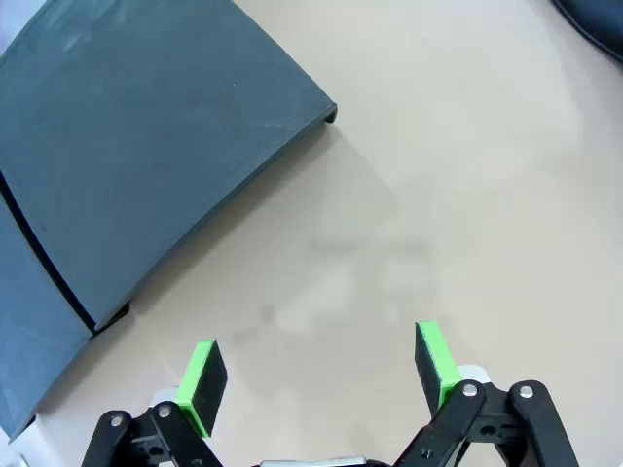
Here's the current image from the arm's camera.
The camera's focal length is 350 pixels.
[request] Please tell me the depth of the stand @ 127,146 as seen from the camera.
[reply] It's roughly 19.7 centimeters from the lens.
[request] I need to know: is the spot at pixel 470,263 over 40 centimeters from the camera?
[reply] no
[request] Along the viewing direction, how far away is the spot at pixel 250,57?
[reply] Somewhere near 19.2 centimeters.
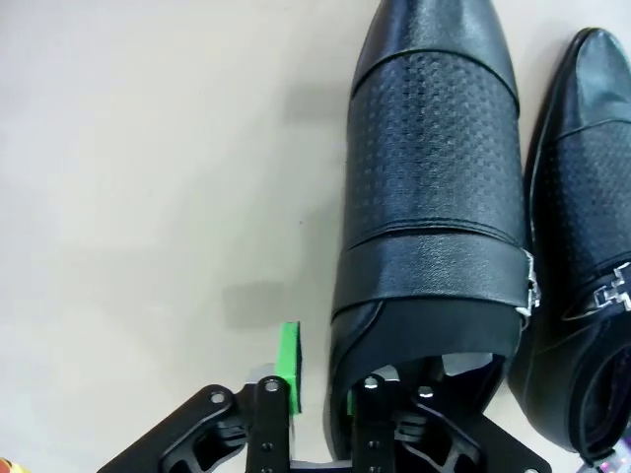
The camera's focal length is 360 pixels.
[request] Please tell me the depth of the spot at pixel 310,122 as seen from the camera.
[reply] It's roughly 17.1 centimeters from the lens.
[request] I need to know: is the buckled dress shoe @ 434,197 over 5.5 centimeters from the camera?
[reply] yes
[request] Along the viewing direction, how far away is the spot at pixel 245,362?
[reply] Somewhere near 20.8 centimeters.
